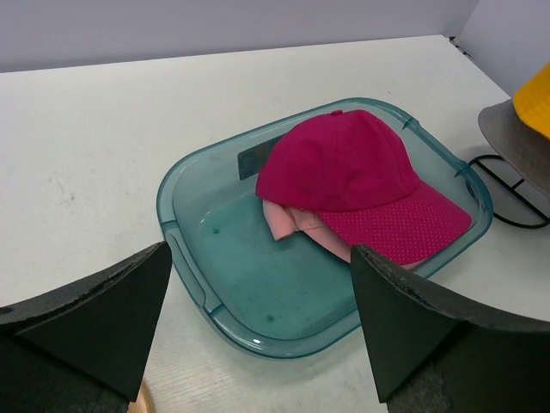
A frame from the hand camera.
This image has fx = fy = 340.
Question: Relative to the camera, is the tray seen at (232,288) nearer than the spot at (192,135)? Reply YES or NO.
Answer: YES

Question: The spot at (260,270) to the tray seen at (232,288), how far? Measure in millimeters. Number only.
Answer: 40

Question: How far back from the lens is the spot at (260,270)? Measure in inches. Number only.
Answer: 15.8

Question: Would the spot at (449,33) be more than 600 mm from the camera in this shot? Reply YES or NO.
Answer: YES

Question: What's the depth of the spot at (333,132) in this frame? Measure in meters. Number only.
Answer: 0.377

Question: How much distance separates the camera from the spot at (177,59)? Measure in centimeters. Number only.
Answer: 61.5

